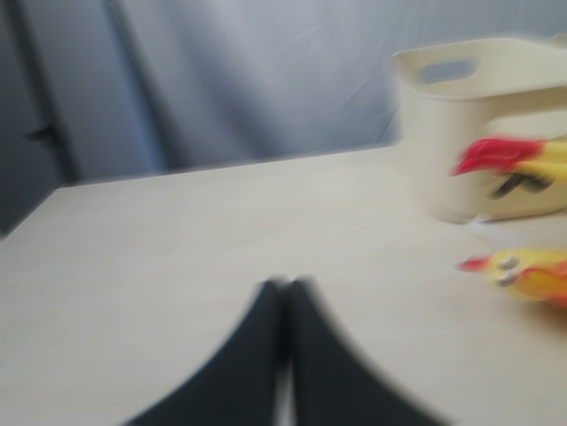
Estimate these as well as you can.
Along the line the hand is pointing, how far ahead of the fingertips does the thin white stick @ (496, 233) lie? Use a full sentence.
Counting only the direction the gripper points, the thin white stick @ (496, 233) is ahead of the jaw tips by 30.0cm.
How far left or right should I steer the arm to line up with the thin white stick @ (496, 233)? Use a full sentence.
Laterally, the thin white stick @ (496, 233) lies away from the gripper tips by 21.4cm right.
